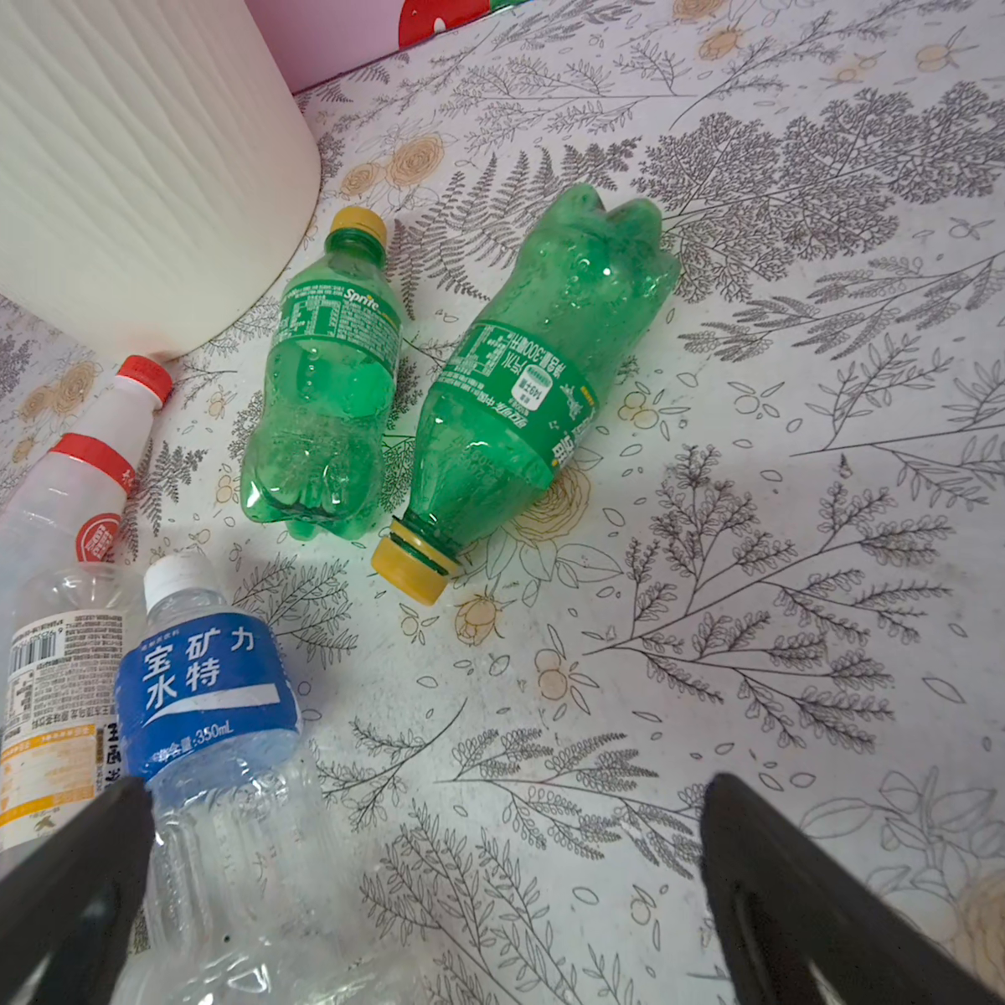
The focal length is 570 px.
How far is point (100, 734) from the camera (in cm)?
23.3
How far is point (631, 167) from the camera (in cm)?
28.7
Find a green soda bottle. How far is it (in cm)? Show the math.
Position in the image: (523, 385)
Edge pixels: (397, 586), (639, 199)
Size in pixels = sqrt((639 - 397)^2 + (586 - 199)^2) = 456 px
Physical size: about 15.8 cm
Distance from the camera = focal length * physical size / size in pixels = 570 * 15.8 / 456 = 19.8 cm
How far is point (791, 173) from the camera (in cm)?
25.0
